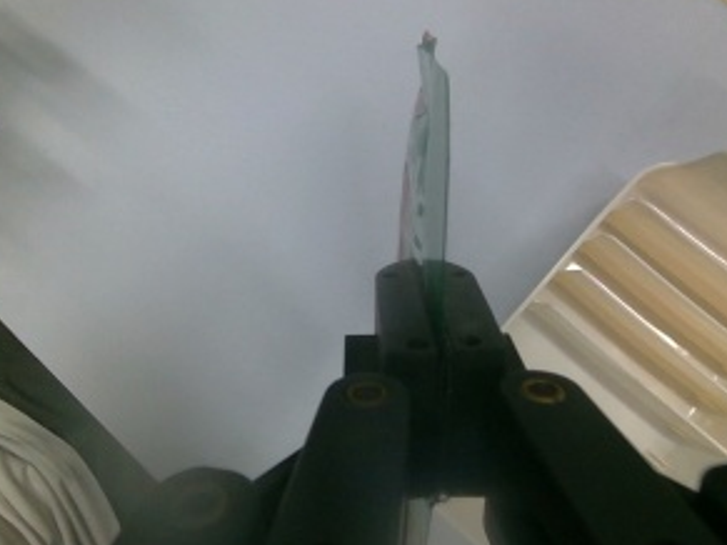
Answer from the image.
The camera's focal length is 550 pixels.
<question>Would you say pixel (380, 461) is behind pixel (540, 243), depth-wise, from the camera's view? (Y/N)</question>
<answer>N</answer>
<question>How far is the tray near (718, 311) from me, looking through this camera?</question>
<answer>about 316mm</answer>
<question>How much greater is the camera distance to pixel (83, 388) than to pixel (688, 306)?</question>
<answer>about 94mm</answer>
